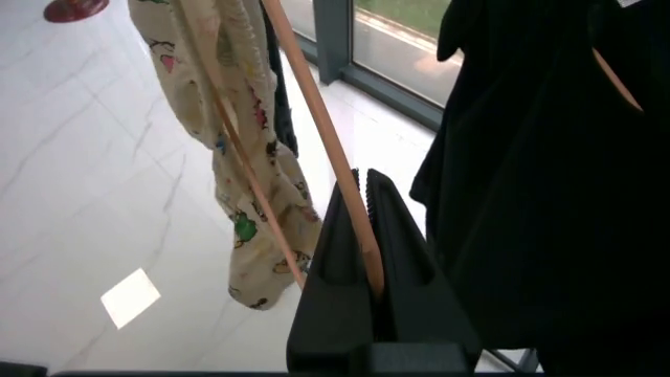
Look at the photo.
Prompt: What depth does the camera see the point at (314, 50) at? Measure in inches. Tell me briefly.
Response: From the viewpoint of this photo, the point at (314, 50) is 75.8 inches away.

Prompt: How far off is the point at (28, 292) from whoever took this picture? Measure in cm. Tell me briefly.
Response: The camera sees the point at (28, 292) at a depth of 116.6 centimetres.

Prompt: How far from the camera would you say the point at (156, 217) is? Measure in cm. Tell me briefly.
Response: Seen from the camera, the point at (156, 217) lies at a depth of 133.9 centimetres.

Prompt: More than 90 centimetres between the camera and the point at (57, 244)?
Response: yes

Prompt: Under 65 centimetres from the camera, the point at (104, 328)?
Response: no

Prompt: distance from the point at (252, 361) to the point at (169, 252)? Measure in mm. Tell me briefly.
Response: The 3D distance between the point at (252, 361) and the point at (169, 252) comes to 515 millimetres.

